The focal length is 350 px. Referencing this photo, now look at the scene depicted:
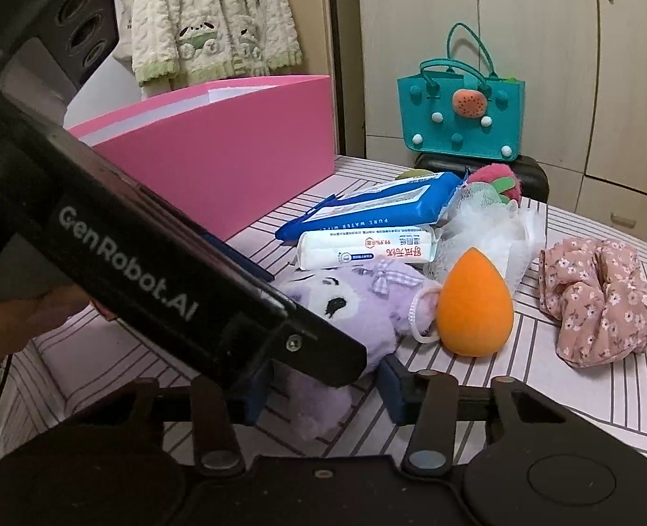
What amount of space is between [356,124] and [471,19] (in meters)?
0.532

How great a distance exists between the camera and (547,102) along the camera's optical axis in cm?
75.3

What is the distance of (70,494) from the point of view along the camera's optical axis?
0.116ft

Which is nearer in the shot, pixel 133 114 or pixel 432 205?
pixel 432 205

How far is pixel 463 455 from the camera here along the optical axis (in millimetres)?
118

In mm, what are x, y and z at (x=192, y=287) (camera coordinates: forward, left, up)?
(65, 25, -5)

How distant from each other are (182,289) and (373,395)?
0.369 feet

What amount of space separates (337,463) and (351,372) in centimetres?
6.0

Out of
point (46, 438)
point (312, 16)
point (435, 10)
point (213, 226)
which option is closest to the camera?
point (46, 438)

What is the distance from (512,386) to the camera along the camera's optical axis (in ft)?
0.278

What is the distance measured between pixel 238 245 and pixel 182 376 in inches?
4.87

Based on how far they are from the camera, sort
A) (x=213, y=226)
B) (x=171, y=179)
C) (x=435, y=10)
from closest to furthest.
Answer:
1. (x=171, y=179)
2. (x=213, y=226)
3. (x=435, y=10)

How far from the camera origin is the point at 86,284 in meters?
0.057

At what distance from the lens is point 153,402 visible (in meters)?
0.080

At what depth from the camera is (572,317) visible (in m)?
0.147

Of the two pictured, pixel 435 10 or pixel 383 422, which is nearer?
pixel 383 422

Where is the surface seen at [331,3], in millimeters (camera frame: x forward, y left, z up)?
(685, -20, 633)

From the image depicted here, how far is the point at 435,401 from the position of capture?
8.3 cm

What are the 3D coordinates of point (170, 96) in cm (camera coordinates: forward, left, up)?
(37.9, 19.1, 21.3)

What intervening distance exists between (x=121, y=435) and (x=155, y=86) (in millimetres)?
1018

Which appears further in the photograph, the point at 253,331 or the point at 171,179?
the point at 171,179

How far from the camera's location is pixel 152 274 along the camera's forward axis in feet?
0.201

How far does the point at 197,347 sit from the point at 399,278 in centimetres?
11.2
